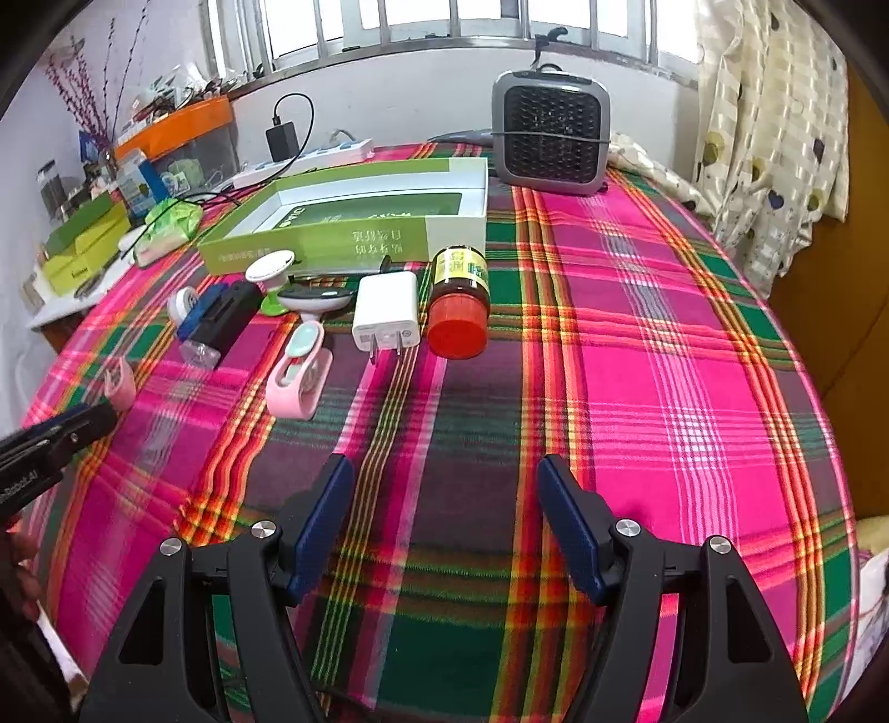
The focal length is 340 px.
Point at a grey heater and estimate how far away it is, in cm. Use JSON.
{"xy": [550, 131], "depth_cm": 25.1}
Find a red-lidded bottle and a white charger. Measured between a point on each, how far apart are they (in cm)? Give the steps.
Red-lidded bottle: at (459, 301), depth ~ 14.9 cm
White charger: at (386, 315), depth ~ 16.0 cm
Gap in the image plane ~ 3.4 cm
Depth gap = 16.0 - 14.9 = 1.1 cm
Total distance = sqrt(gap in the image plane**2 + depth gap**2) = sqrt(3.4**2 + 1.1**2) = 3.6 cm
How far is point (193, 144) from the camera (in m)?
0.433
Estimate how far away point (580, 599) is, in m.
0.090
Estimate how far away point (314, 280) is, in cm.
21.9
